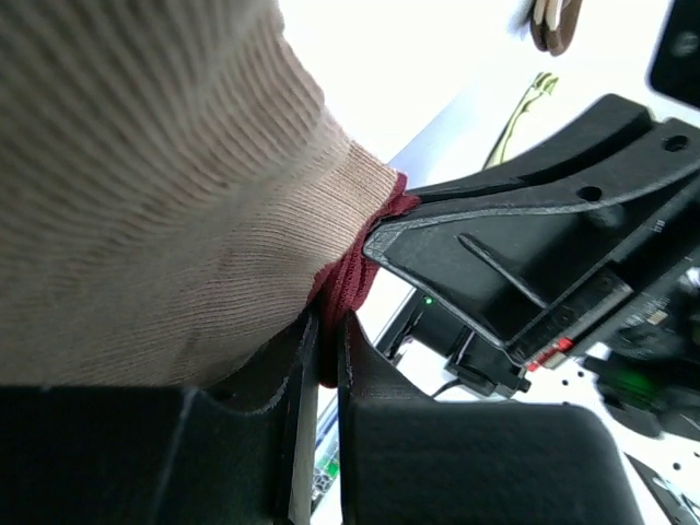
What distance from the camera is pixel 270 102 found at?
0.233 ft

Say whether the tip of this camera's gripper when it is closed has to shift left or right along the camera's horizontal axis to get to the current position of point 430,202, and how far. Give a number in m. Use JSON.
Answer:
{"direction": "right", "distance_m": 0.033}

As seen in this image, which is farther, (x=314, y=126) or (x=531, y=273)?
(x=531, y=273)

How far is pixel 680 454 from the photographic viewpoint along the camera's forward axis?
0.385 m

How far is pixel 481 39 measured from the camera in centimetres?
17.8

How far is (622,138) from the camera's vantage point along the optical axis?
15.3 centimetres

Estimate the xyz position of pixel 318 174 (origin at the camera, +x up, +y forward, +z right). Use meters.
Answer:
(0.021, 0.100, -0.007)

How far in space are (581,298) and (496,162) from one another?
0.311 metres

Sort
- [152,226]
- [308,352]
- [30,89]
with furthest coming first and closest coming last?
[308,352], [152,226], [30,89]

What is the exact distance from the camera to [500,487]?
30 millimetres

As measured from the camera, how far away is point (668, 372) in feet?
0.805

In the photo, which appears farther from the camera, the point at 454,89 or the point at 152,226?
the point at 454,89

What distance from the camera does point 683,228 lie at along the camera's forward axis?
0.157 metres

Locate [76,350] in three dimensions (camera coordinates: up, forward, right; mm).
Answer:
(-14, 67, -43)

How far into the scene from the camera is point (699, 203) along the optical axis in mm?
154

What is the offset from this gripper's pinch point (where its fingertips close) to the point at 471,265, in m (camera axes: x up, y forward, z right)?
(0.018, 0.007, 0.051)

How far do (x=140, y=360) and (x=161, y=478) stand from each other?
5.2 centimetres

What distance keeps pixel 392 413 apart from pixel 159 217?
48 millimetres

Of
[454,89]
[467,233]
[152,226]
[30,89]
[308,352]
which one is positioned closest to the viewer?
[30,89]

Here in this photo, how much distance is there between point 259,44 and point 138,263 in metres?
0.038

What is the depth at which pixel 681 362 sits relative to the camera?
0.781 feet

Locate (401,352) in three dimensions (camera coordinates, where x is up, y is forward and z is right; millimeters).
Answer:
(-106, 521, 65)

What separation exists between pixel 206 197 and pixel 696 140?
155 mm

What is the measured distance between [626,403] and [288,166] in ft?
0.902

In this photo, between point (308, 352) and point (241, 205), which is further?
point (308, 352)

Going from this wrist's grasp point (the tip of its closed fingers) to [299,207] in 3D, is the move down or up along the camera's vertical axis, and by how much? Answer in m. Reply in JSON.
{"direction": "up", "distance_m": 0.031}

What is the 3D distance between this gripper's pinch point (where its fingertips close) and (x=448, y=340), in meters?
0.368
